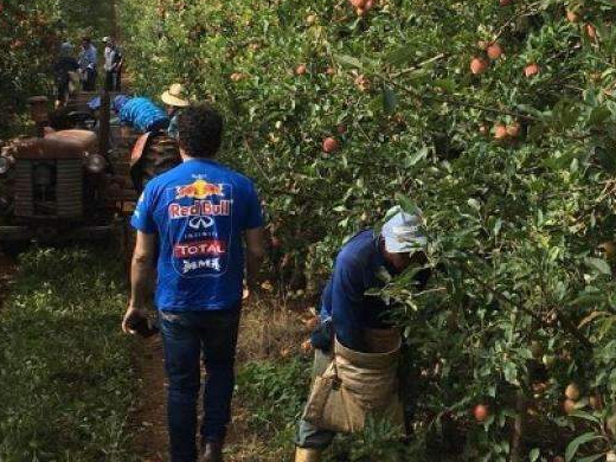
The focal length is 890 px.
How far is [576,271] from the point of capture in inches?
121

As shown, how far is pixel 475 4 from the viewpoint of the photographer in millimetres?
3764

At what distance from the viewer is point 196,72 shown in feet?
30.8

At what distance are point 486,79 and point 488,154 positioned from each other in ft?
1.08

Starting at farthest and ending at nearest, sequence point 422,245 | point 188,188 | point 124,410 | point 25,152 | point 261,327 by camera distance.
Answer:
point 25,152, point 261,327, point 124,410, point 188,188, point 422,245

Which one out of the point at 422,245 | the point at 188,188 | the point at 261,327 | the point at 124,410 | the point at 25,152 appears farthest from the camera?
the point at 25,152

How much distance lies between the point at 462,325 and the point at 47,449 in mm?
2657

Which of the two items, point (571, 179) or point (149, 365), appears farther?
point (149, 365)

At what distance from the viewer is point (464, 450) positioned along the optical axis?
12.7 feet

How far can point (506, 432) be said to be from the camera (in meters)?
3.87

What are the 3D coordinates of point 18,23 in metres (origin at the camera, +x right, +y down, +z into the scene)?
(-3.35, -2.40, 10.15)

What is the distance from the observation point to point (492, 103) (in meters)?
3.47

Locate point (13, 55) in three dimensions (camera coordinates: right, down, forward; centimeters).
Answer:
(-407, -243, 1216)

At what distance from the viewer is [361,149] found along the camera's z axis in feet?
14.0

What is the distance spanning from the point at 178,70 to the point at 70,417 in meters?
5.63

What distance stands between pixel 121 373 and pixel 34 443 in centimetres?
103

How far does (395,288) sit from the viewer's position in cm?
307

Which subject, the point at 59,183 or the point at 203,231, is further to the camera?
the point at 59,183

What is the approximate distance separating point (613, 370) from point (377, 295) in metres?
1.10

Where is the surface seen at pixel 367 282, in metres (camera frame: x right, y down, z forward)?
(0.25, 0.22, 3.77)

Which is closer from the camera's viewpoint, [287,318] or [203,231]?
[203,231]

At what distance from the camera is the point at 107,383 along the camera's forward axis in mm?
5542

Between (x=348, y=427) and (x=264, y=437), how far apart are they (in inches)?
47.3
